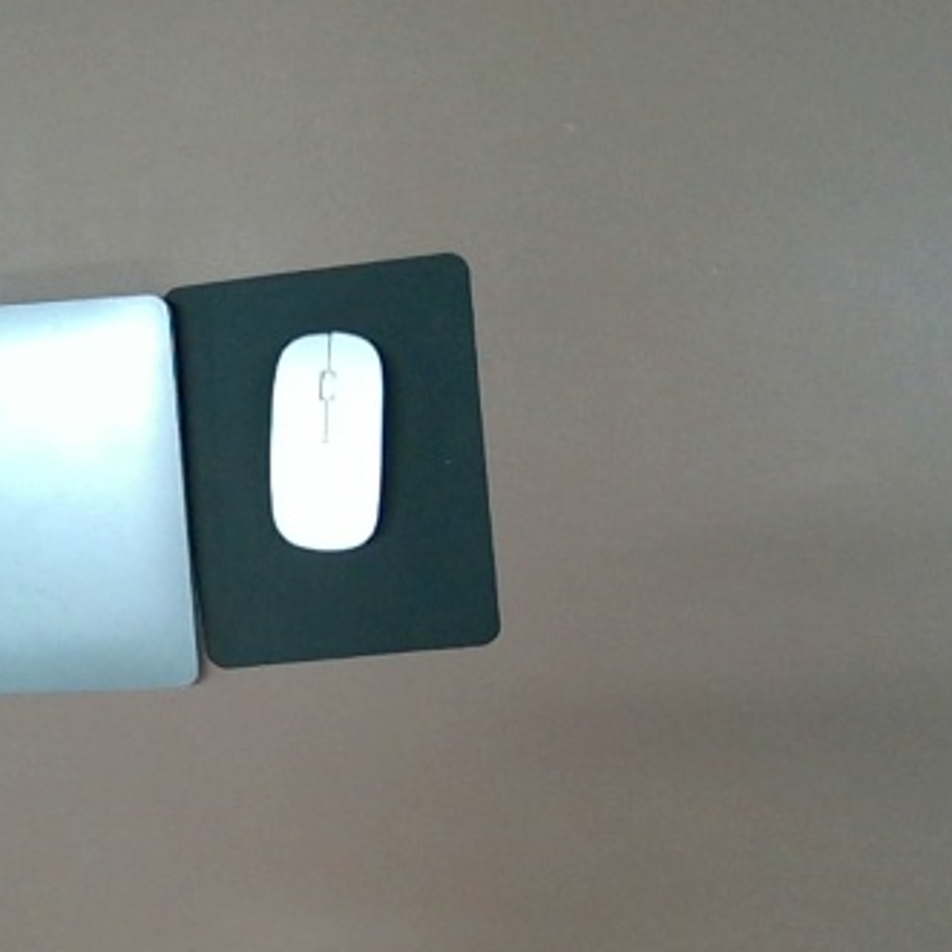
Is the white mouse under 0.05 m wide? Yes or no?
no
Should the white mouse be moved right or left so that it lands in the horizontal middle of the photo?
right
